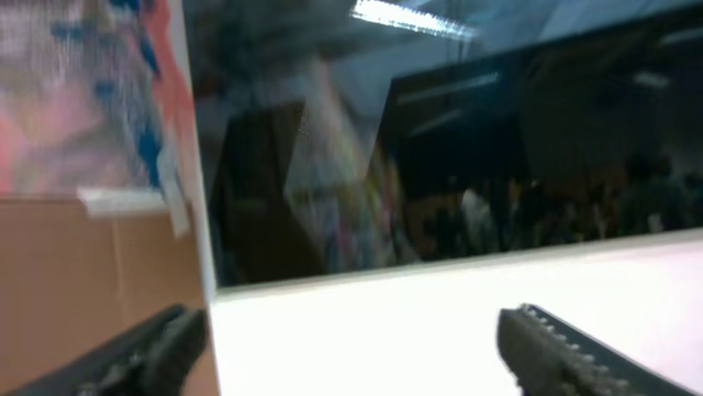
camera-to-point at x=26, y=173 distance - 52.8 cm
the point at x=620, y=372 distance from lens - 6.1 cm
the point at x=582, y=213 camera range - 69.8 cm
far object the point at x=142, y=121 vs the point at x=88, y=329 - the point at x=142, y=121
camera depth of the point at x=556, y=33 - 70.7 cm
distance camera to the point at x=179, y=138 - 83.9 cm
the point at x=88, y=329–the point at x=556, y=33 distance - 100.8 cm
